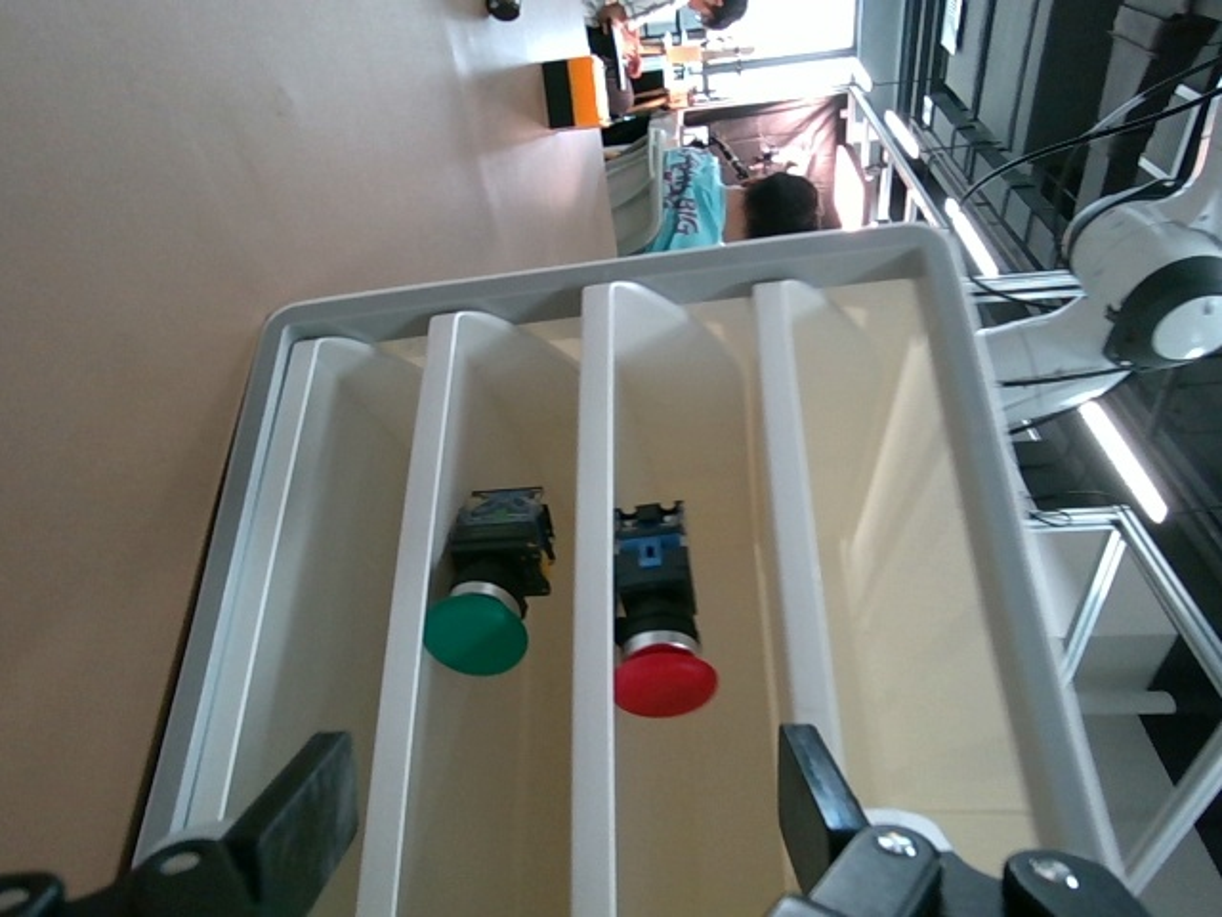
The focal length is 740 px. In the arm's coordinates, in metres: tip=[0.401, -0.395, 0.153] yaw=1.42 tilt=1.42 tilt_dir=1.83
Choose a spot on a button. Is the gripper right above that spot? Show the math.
Button: pixel (659, 621)
Going straight down, the gripper lands: left of the image
Gap right in the image ≈ 0.088 m
Gap up in the image ≈ 0.037 m
Image right, in the arm's axes = (cos(yaw), sin(yaw)) = (cos(1.42), sin(1.42)) = (0.150, 0.989)
Image up, in the arm's axes = (-sin(yaw), cos(yaw)) = (-0.989, 0.150)
Move = gap right × image right + gap up × image up = 0.088 × (0.150, 0.989) + 0.037 × (-0.989, 0.150) = (-0.023, 0.093) m
Target = tip + move = (0.401, -0.395) + (-0.023, 0.093) = (0.378, -0.302) m
Length of the move = √((-0.023)² + 0.093²) = 0.096 m
Lined up (within 0.02 m)? 0.096 ≥ 0.02, so no
